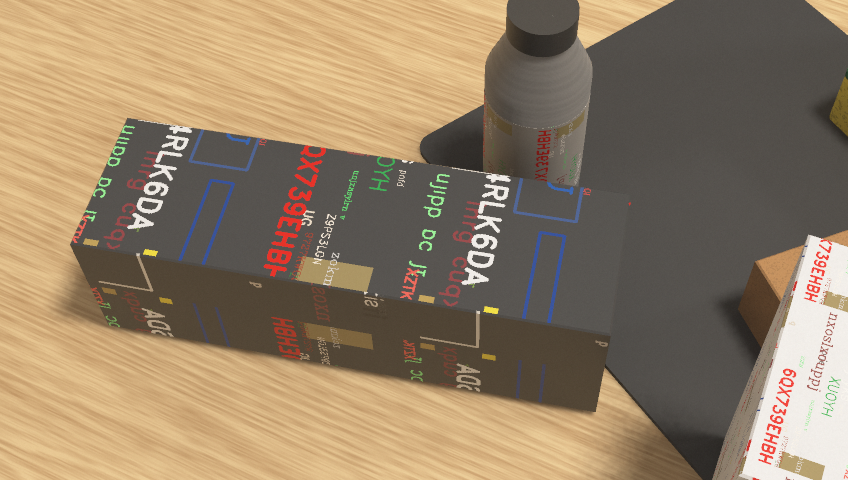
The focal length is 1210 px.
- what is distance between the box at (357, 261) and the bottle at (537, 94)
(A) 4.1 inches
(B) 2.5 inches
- A
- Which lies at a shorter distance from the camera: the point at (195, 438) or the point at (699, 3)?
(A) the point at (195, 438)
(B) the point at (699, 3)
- A
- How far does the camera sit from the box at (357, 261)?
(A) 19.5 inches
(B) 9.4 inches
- A
